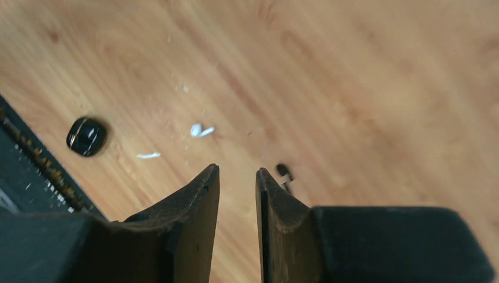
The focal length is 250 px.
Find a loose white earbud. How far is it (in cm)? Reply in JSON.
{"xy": [196, 130], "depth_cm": 34.5}
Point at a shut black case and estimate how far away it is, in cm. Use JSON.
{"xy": [86, 136], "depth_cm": 33.4}
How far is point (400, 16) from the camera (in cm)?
32.0
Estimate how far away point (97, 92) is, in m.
0.350
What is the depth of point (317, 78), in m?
0.333
